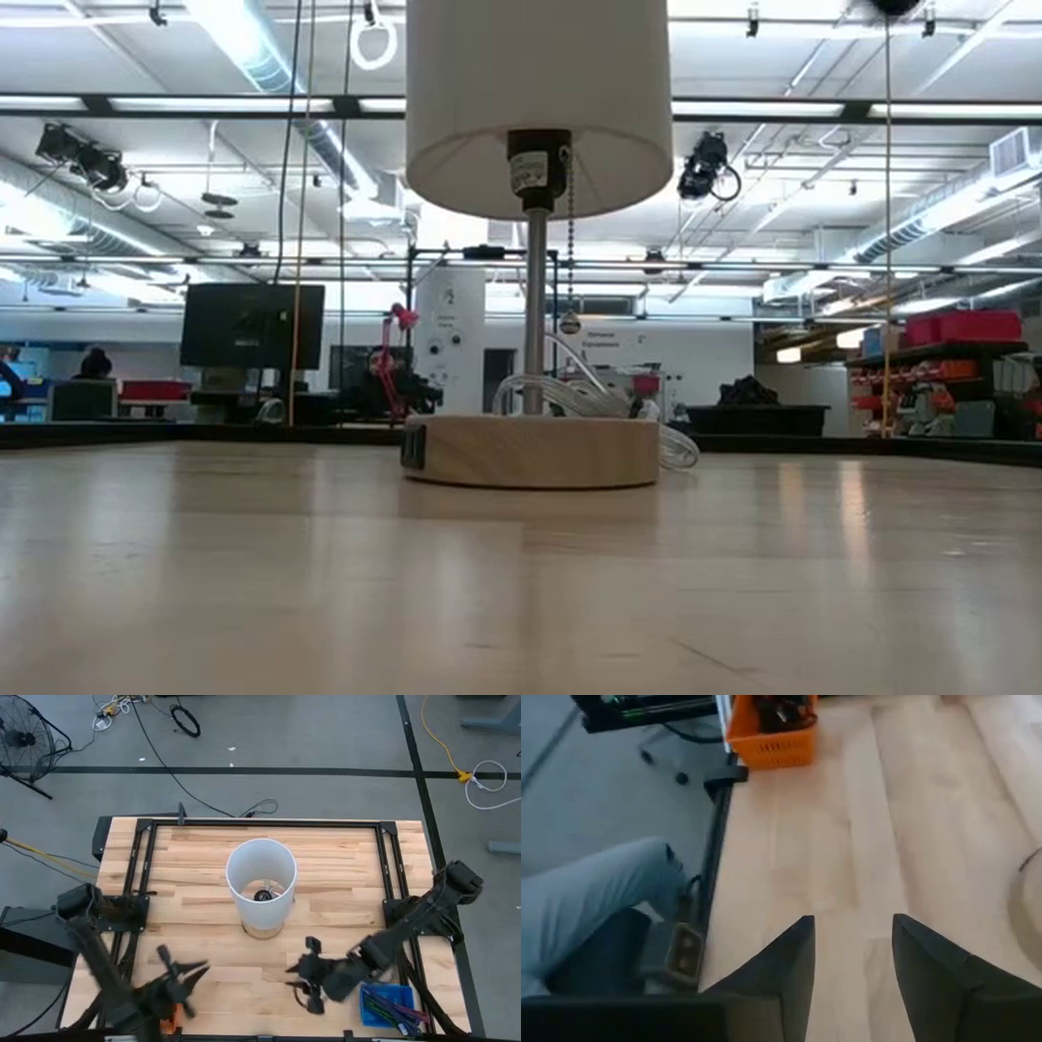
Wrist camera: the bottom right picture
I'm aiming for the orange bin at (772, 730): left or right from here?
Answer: Left.
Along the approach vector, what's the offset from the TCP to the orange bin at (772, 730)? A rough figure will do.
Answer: Roughly 35 cm.
